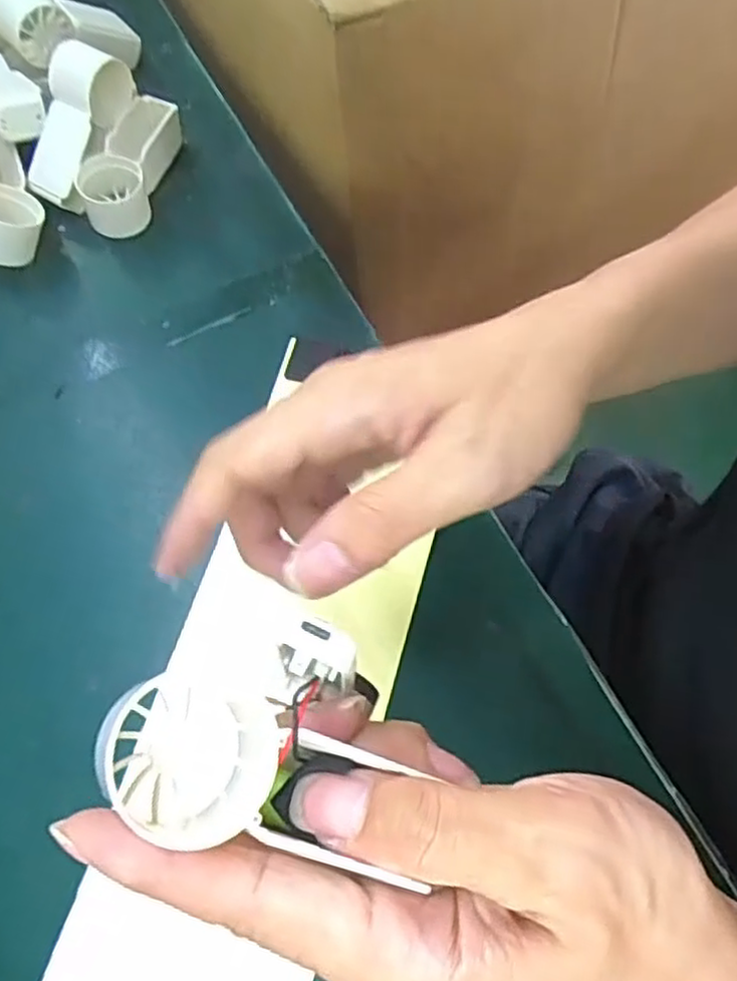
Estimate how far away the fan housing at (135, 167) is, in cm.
46.0
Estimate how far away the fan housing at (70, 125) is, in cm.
44.5
